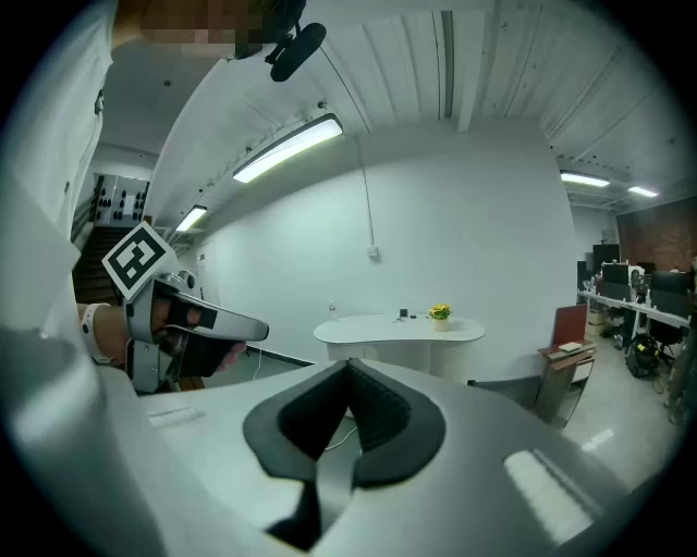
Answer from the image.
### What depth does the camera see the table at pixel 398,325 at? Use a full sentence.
Looking through the camera, the table at pixel 398,325 is about 1.08 metres away.

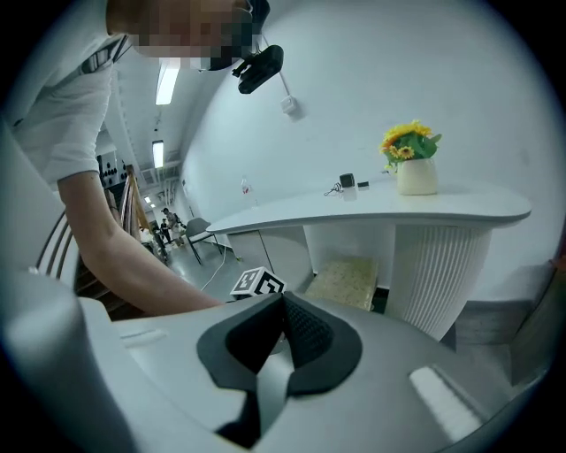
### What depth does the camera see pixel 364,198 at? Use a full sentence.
Looking through the camera, pixel 364,198 is about 0.31 metres away.

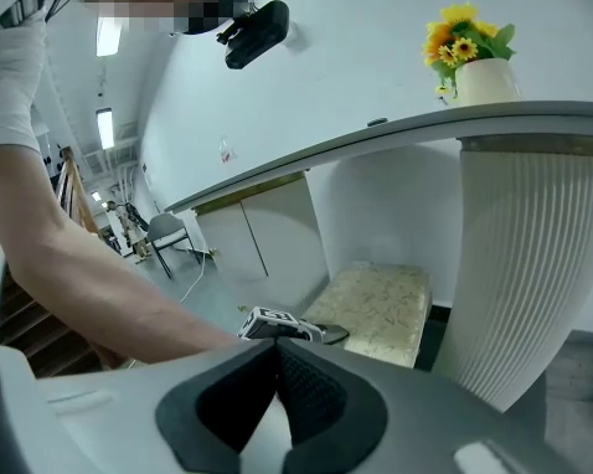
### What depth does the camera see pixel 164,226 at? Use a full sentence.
Looking through the camera, pixel 164,226 is about 1.93 metres away.

